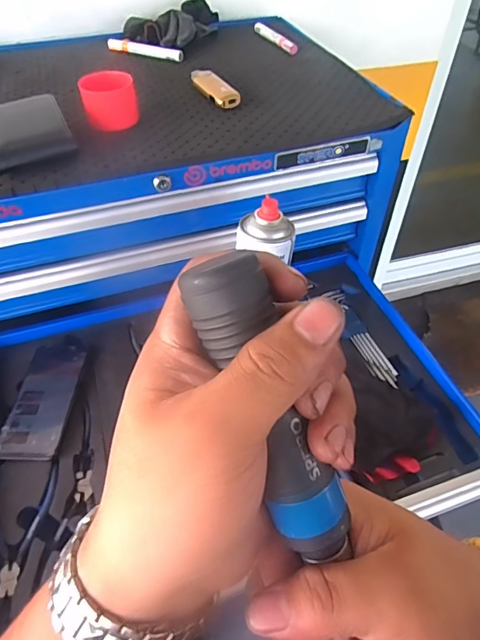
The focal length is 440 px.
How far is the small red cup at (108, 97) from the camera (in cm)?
54.9
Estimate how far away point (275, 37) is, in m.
0.747
